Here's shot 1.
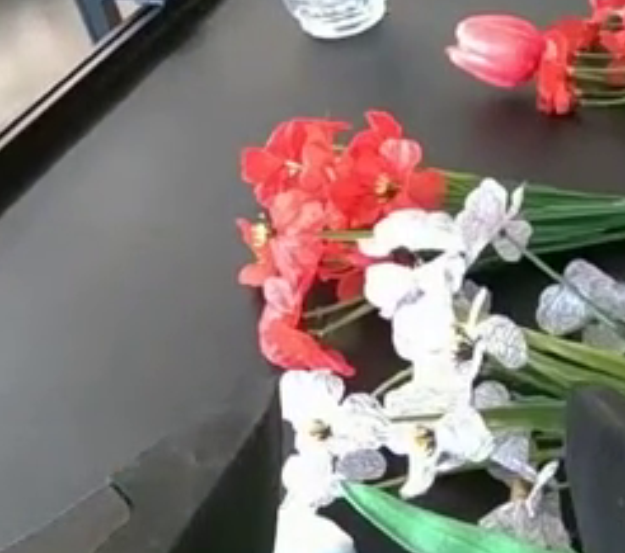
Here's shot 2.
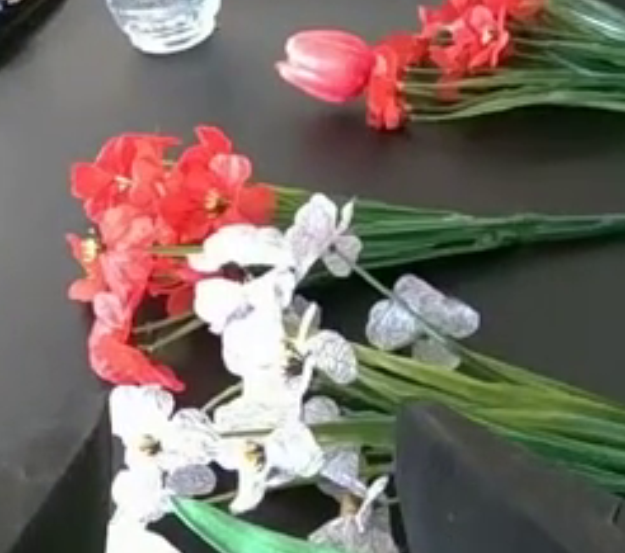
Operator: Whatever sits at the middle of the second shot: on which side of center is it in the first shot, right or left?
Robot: Right.
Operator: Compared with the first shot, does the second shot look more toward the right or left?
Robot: Right.
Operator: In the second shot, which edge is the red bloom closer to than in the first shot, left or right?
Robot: Left.
